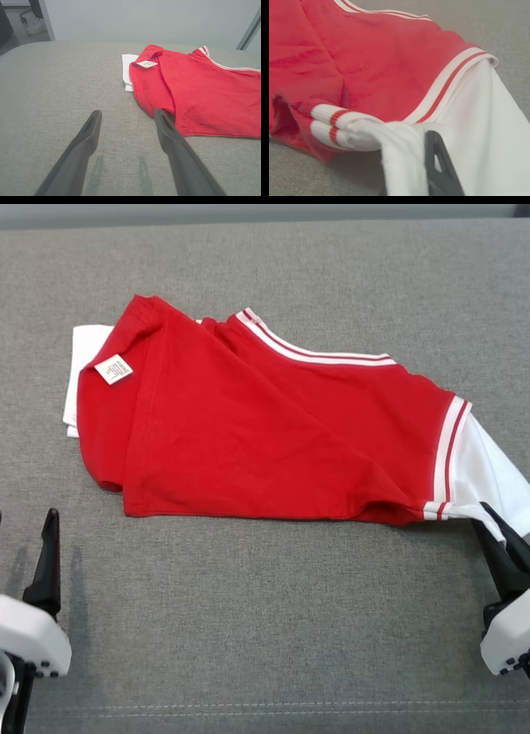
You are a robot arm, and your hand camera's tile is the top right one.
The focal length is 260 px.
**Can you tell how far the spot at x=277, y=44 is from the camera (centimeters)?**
About 23.1 cm from the camera.

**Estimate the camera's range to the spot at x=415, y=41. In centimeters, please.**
Depth: 20.6 cm.

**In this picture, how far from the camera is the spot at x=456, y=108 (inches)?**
Approximately 5.8 in.

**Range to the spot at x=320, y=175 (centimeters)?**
It's 14.7 cm away.

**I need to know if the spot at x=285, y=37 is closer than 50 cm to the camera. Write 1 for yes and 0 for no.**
1

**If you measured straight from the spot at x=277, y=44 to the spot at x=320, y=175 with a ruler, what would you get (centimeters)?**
Looks like 13.6 cm.

